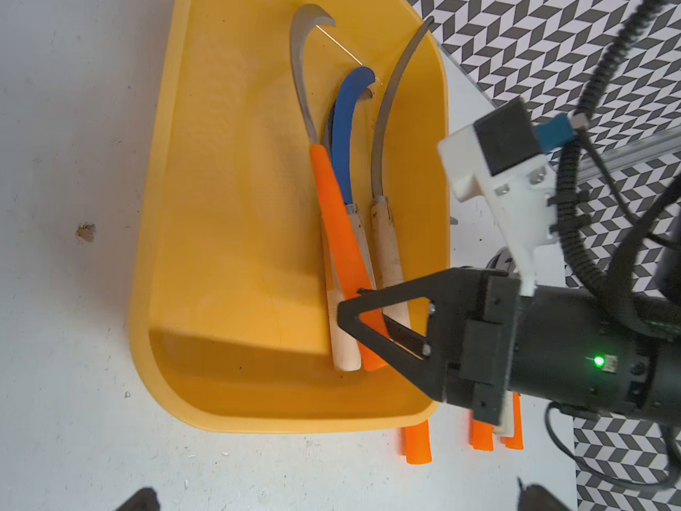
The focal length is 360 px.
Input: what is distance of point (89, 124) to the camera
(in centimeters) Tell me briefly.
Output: Looking through the camera, point (89, 124) is about 21.8 centimeters away.
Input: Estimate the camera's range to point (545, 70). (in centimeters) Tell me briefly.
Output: The camera is separated from point (545, 70) by 61.4 centimeters.
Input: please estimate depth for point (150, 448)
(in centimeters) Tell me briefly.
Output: Measured from the camera, point (150, 448) is 20.7 centimeters away.
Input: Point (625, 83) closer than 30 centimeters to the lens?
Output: No
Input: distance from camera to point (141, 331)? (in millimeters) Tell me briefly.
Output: From the lens, point (141, 331) is about 153 millimeters away.
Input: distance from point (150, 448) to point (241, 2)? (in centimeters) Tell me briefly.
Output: Point (241, 2) lies at a distance from point (150, 448) of about 32.4 centimeters.
